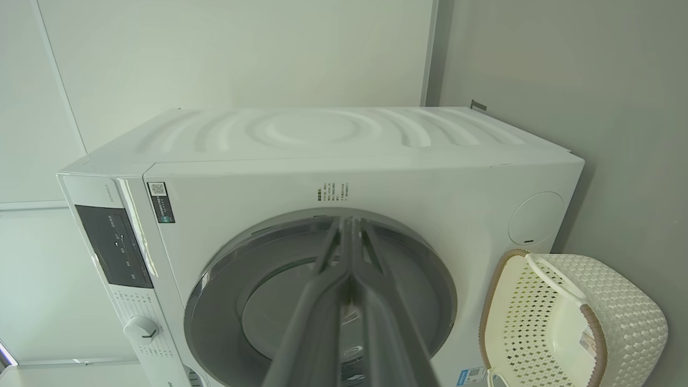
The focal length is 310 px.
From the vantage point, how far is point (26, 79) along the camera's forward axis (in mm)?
789

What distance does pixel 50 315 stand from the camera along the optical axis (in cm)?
108.0

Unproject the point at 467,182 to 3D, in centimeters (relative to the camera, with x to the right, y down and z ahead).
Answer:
(18.9, -1.6, 47.9)

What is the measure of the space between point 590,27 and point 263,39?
75.7 centimetres

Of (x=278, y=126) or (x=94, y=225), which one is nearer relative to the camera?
(x=94, y=225)

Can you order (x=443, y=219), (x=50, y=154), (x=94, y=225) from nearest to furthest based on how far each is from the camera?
(x=94, y=225)
(x=443, y=219)
(x=50, y=154)

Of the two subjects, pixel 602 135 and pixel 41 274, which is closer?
pixel 602 135

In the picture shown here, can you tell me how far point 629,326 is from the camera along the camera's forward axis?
1.248 feet

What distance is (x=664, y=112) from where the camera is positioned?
412 millimetres

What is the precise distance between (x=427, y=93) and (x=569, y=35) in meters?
0.480

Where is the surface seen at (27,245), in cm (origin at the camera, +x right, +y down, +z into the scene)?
(-104.5, 17.1, 96.4)

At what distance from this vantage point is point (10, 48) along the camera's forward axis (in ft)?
2.473

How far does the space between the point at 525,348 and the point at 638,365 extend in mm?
247

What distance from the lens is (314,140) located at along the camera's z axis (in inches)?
21.09

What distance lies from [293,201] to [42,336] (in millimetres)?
1380

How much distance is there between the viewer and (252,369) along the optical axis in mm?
504

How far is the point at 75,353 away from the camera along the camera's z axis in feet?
3.826

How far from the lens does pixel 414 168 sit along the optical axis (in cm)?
45.8

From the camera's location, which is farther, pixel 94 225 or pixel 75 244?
pixel 75 244

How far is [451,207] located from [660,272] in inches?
11.59

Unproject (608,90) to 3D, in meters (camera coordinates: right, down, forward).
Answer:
(0.425, -0.165, 0.493)

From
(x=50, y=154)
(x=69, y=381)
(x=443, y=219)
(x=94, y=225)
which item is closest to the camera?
(x=94, y=225)

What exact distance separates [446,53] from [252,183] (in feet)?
2.936
